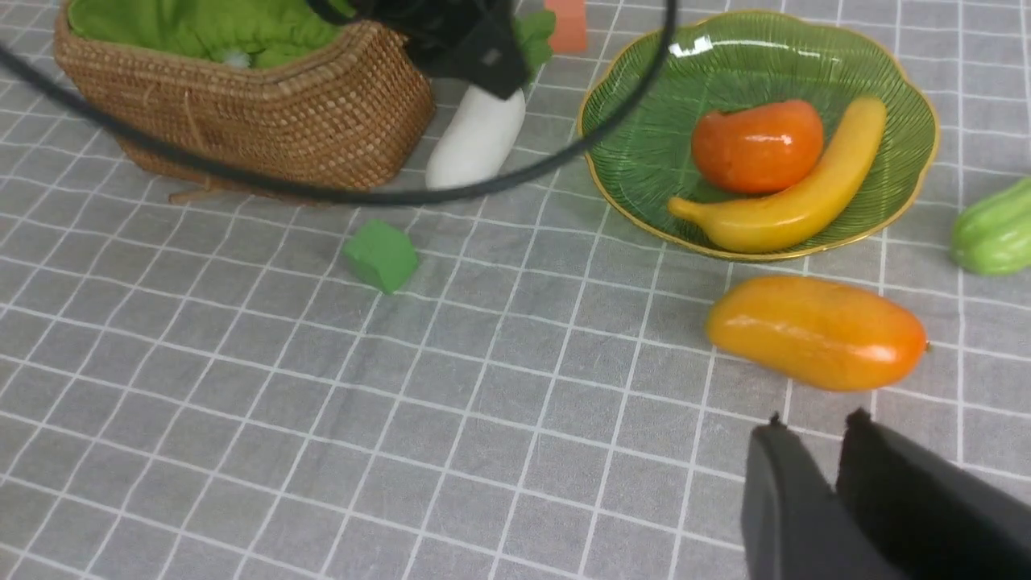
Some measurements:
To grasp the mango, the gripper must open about 2.5 in.
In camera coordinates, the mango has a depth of 16.5 in.
